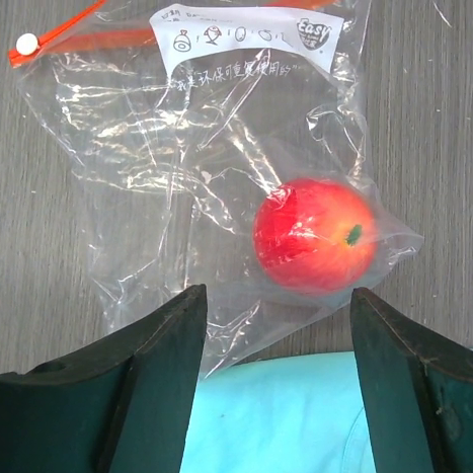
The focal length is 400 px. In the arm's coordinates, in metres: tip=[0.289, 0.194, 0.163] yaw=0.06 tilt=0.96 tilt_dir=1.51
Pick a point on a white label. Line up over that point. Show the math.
White label: at (190, 32)
Going straight down, the gripper lands at: (244, 286)
Gap right in the image ≈ -0.039 m
Gap up in the image ≈ 0.151 m
Image right, in the arm's axes = (cos(yaw), sin(yaw)) = (cos(0.06), sin(0.06)) = (0.998, 0.060)
Image up, in the arm's axes = (-sin(yaw), cos(yaw)) = (-0.060, 0.998)
Move = gap right · image right + gap up · image up = -0.039 · (0.998, 0.060) + 0.151 · (-0.060, 0.998) = (-0.048, 0.148) m
New position = tip + move = (0.289, 0.194) + (-0.048, 0.148) = (0.241, 0.342) m
Distance to move = √((-0.048)² + 0.148²) = 0.156 m
Lined up before the move (within 0.02 m)? 0.156 ≥ 0.02, so no
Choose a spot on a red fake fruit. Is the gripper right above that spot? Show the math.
Red fake fruit: at (314, 230)
Going straight down, the gripper lands at: (244, 286)
Gap right in the image ≈ 0.035 m
Gap up in the image ≈ 0.035 m
Image right, in the arm's axes = (cos(yaw), sin(yaw)) = (cos(0.06), sin(0.06)) = (0.998, 0.060)
Image up, in the arm's axes = (-sin(yaw), cos(yaw)) = (-0.060, 0.998)
Move = gap right · image right + gap up · image up = 0.035 · (0.998, 0.060) + 0.035 · (-0.060, 0.998) = (0.033, 0.037) m
New position = tip + move = (0.289, 0.194) + (0.033, 0.037) = (0.322, 0.231) m
Distance to move = √(0.033² + 0.037²) = 0.050 m
Lined up (within 0.02 m)? 0.050 ≥ 0.02, so no
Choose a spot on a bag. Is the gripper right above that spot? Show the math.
Bag: at (209, 124)
Going straight down, the gripper lands at: (244, 286)
Gap right in the image ≈ -0.028 m
Gap up in the image ≈ 0.124 m
Image right, in the arm's axes = (cos(yaw), sin(yaw)) = (cos(0.06), sin(0.06)) = (0.998, 0.060)
Image up, in the arm's axes = (-sin(yaw), cos(yaw)) = (-0.060, 0.998)
Move = gap right · image right + gap up · image up = -0.028 · (0.998, 0.060) + 0.124 · (-0.060, 0.998) = (-0.035, 0.122) m
New position = tip + move = (0.289, 0.194) + (-0.035, 0.122) = (0.254, 0.316) m
Distance to move = √((-0.035)² + 0.122²) = 0.127 m
Lined up (within 0.02 m)? 0.127 ≥ 0.02, so no
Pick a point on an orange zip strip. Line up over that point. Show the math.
Orange zip strip: at (137, 37)
Going straight down, the gripper lands at: (244, 286)
Gap right in the image ≈ -0.083 m
Gap up in the image ≈ 0.187 m
Image right, in the arm's axes = (cos(yaw), sin(yaw)) = (cos(0.06), sin(0.06)) = (0.998, 0.060)
Image up, in the arm's axes = (-sin(yaw), cos(yaw)) = (-0.060, 0.998)
Move = gap right · image right + gap up · image up = -0.083 · (0.998, 0.060) + 0.187 · (-0.060, 0.998) = (-0.094, 0.182) m
New position = tip + move = (0.289, 0.194) + (-0.094, 0.182) = (0.195, 0.376) m
Distance to move = √((-0.094)² + 0.182²) = 0.205 m
Lined up before the move (within 0.02 m)? 0.205 ≥ 0.02, so no
